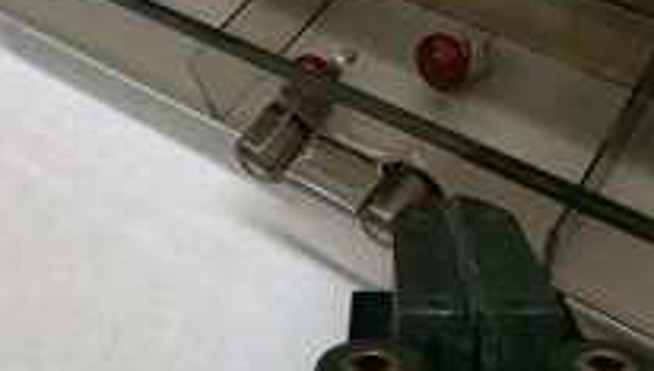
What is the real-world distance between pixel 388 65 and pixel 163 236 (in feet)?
0.19

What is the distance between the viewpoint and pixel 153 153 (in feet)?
0.48

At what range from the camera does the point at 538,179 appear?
80 mm

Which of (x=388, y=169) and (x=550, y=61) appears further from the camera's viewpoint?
(x=550, y=61)

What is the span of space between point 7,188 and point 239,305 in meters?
0.06

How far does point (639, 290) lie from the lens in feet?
0.29

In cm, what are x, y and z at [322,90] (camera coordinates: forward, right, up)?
(9.3, 0.0, 1.3)

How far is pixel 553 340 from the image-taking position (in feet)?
0.22

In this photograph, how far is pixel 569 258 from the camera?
0.301 feet

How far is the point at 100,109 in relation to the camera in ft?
0.51

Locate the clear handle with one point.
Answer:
(331, 166)

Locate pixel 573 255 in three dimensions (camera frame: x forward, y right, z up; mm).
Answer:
(91, 34, -10)

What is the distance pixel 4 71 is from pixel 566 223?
137 millimetres

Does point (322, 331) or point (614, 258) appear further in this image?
point (322, 331)

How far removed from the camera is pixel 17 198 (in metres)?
0.15

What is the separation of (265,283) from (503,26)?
0.07 metres

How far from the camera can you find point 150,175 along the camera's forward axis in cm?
14.3
